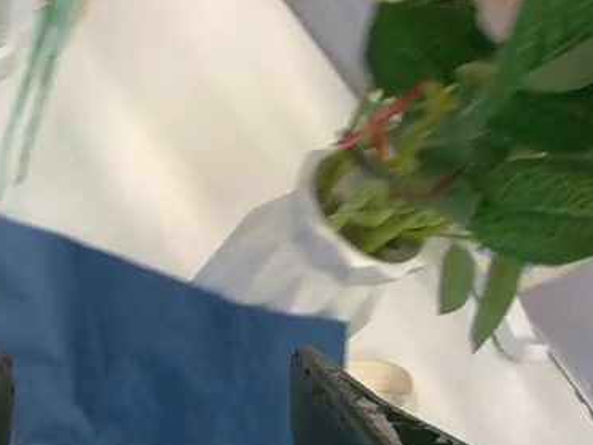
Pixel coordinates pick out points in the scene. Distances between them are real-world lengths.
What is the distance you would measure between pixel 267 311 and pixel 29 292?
8.35 inches

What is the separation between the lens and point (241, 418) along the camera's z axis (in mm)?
357

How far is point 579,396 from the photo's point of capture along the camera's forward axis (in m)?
0.753

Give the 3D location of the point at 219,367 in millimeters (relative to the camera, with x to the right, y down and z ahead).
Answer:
(-41, 76, 358)

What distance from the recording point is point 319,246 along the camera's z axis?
300 mm

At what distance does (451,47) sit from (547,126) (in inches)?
1.24

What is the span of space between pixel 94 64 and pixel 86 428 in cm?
35.1

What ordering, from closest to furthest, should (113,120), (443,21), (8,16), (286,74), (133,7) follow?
1. (443,21)
2. (8,16)
3. (113,120)
4. (133,7)
5. (286,74)

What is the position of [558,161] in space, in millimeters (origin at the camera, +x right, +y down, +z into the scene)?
(72, -16, 216)

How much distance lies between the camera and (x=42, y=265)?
461mm

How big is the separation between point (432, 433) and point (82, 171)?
1.620 feet

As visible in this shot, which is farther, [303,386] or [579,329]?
[579,329]

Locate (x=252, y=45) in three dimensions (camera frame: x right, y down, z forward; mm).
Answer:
(-51, -191, 771)

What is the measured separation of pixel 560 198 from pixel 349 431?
13.8cm

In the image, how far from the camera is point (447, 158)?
21.1cm

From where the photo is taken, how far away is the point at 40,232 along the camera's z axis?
0.466 meters

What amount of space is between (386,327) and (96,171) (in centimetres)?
28.7

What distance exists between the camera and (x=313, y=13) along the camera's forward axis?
913 mm

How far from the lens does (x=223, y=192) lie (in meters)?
0.621

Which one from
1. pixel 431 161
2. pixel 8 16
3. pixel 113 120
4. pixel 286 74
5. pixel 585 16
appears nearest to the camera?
pixel 585 16

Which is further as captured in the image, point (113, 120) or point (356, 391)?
point (113, 120)

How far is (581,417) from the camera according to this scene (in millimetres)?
700
